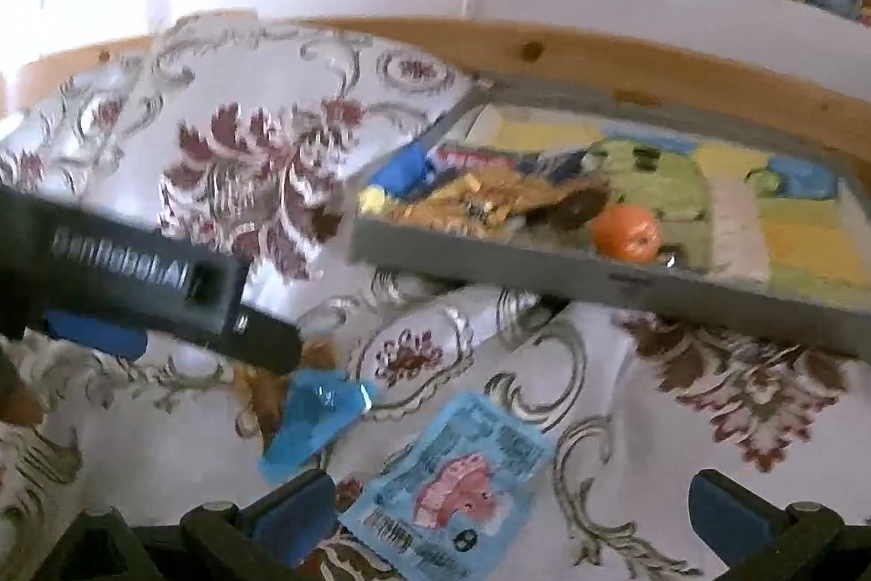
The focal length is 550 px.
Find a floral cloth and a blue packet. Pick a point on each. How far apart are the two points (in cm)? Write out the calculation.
Floral cloth: at (561, 378), depth ≈ 27.2 cm
Blue packet: at (442, 516), depth ≈ 22.5 cm
Gap in the image plane ≈ 7.8 cm
Depth gap = 27.2 - 22.5 = 4.7 cm
Straight-line distance = √(gap in the image plane² + depth gap²) = √(7.8² + 4.7²) = 9.1 cm
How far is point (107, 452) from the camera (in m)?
0.212
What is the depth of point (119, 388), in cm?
24.1
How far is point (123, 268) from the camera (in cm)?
9.5
